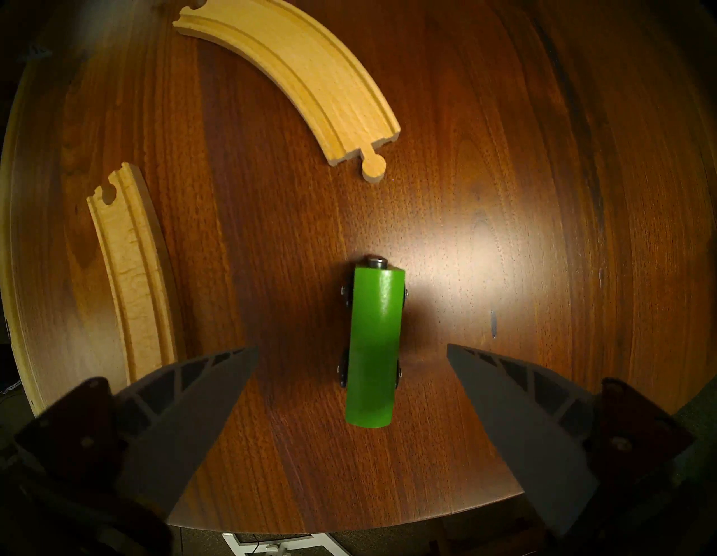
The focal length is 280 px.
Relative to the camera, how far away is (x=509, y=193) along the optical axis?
5.62 inches

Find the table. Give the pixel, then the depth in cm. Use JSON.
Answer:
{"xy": [505, 193], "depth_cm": 14.3}

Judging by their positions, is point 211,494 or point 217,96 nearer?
point 217,96

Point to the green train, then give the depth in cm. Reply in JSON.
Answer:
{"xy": [373, 348], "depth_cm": 11.7}

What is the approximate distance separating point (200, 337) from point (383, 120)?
158 mm

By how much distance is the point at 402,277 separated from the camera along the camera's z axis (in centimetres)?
11.6

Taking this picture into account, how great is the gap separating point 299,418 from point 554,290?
0.554 ft

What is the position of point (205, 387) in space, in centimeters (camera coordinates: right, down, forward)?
(-4.4, 3.3, 7.6)

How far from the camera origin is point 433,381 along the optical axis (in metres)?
0.15

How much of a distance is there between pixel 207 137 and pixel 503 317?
7.78 inches

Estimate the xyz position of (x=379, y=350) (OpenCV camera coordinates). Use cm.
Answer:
(1.1, 3.2, 11.7)

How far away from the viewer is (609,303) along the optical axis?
0.479 feet

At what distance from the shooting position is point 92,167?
0.15 meters

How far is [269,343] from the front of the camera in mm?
154

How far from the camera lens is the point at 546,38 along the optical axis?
0.13m

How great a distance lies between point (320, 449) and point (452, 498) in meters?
0.10

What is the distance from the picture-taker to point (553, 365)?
0.15 m
